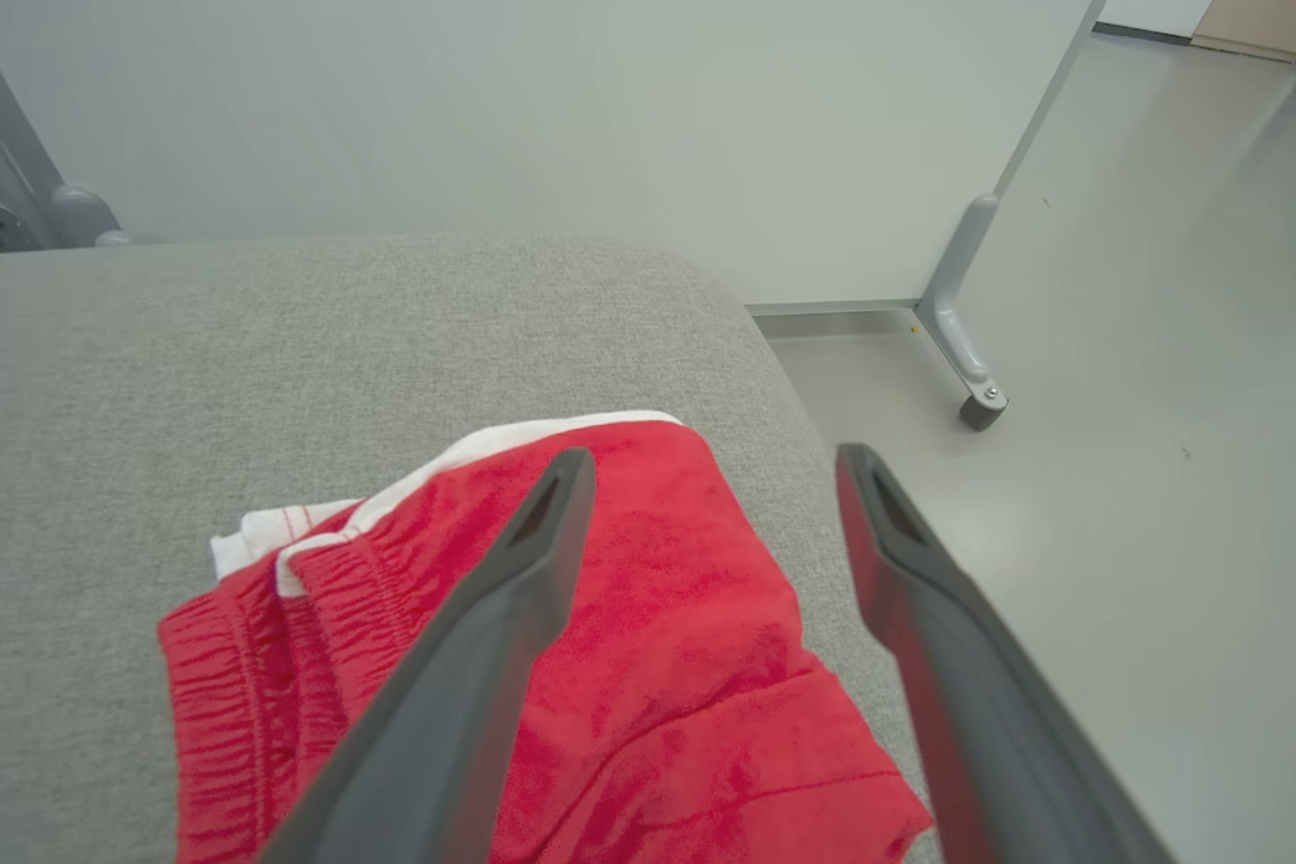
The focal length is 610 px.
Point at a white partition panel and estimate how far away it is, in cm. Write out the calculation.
Pixel: (517, 95)
Endpoints: (40, 136), (1020, 136)
Apparent size = 1020 − 40 = 980 px
Real size ≈ 95.6 cm
Distance = focal length × real size / apparent size = 610 × 95.6 / 980 = 59.5 cm
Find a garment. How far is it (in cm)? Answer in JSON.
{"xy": [641, 691], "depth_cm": 15.1}
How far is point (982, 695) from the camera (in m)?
0.07
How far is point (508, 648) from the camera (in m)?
0.07
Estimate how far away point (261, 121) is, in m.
0.52
